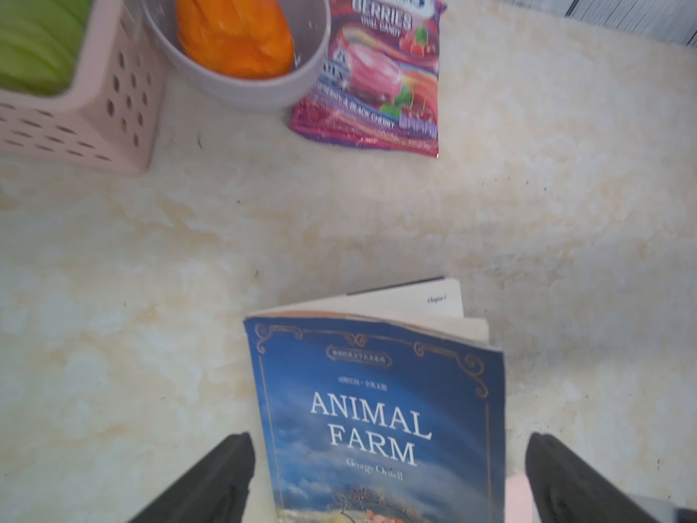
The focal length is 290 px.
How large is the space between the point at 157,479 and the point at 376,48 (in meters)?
0.344

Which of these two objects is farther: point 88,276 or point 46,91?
point 88,276

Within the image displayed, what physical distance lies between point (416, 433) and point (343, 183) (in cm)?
18.6

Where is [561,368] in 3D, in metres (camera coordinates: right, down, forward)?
(0.208, 0.098, 0.264)

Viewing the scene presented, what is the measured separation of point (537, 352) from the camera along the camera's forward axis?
26.2 centimetres

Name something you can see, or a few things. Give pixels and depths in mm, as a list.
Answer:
- note (515, 499): 237 mm
- cover (379, 422): 145 mm

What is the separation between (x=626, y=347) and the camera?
28.0cm

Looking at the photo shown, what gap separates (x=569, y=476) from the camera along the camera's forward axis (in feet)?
0.214

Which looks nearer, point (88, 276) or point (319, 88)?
point (88, 276)

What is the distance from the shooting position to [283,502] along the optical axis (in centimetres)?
19.5

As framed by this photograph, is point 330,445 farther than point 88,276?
No

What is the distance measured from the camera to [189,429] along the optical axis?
208 mm

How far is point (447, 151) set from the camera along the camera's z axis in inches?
10.93

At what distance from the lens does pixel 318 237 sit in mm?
244

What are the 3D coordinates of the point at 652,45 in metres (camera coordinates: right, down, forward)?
(0.409, -0.272, 0.361)

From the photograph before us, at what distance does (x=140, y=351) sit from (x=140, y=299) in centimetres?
3.3

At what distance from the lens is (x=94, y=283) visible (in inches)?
8.41

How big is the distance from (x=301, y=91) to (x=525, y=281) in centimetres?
25.2
